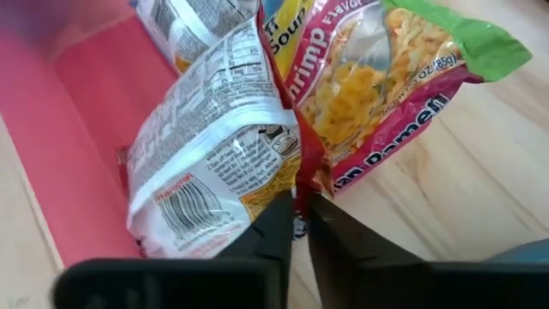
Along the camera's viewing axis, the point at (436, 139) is 0.207 m out.
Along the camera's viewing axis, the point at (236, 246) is 0.063 m out.
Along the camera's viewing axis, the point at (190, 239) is 0.112 m out.
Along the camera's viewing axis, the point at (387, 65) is 0.114 m out.
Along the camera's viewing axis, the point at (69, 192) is 0.197 m out.
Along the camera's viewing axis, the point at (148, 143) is 0.132 m out.
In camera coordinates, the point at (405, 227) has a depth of 0.185 m.
